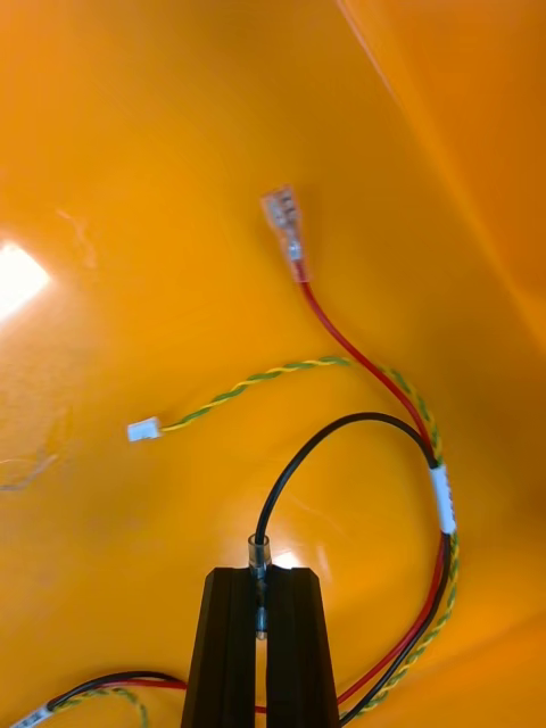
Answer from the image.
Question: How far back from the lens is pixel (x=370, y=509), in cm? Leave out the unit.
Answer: 13.6

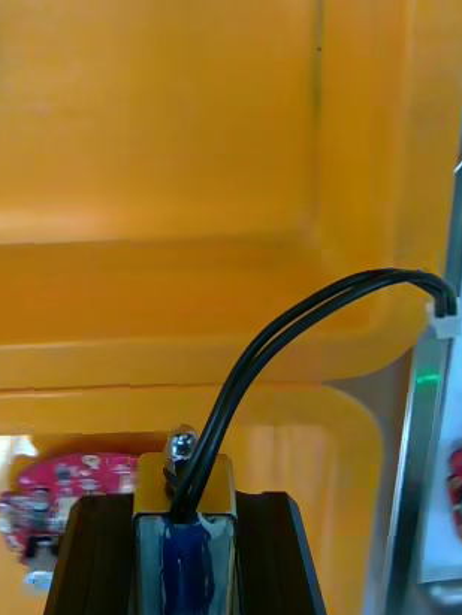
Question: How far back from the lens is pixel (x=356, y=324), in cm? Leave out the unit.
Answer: 17.0

